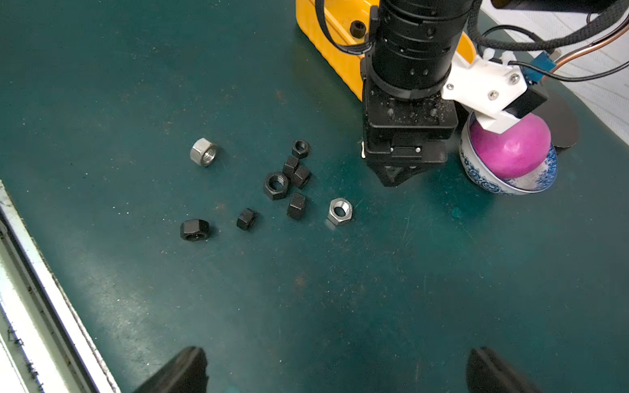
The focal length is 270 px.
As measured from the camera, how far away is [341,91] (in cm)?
37.2

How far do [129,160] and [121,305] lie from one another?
0.420ft

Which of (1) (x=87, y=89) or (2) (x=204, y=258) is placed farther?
(1) (x=87, y=89)

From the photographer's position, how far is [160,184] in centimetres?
27.4

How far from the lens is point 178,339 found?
221 millimetres

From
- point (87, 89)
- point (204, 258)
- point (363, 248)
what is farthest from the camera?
point (87, 89)

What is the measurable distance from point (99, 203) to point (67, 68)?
0.16 m

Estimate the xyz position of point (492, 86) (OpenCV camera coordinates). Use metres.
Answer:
(0.136, -0.077, 0.203)

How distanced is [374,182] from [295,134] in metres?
0.11

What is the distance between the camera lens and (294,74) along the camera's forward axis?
36.8 cm

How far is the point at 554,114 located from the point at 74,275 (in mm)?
607

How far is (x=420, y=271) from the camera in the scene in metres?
0.28

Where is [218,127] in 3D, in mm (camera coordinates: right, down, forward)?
(-105, -70, 313)

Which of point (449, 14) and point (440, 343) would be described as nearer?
point (449, 14)

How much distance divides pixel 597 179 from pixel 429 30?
0.43 m

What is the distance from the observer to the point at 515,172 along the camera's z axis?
0.29m

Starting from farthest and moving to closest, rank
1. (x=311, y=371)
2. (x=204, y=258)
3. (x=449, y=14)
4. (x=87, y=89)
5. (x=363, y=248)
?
1. (x=87, y=89)
2. (x=363, y=248)
3. (x=204, y=258)
4. (x=311, y=371)
5. (x=449, y=14)

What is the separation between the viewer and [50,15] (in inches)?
13.16

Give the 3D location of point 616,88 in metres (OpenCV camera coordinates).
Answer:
(0.505, -0.168, 0.432)

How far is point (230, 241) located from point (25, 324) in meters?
0.15

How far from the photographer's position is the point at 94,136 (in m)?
0.28

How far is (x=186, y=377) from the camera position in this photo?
0.282 ft

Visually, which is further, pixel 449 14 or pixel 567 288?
pixel 567 288
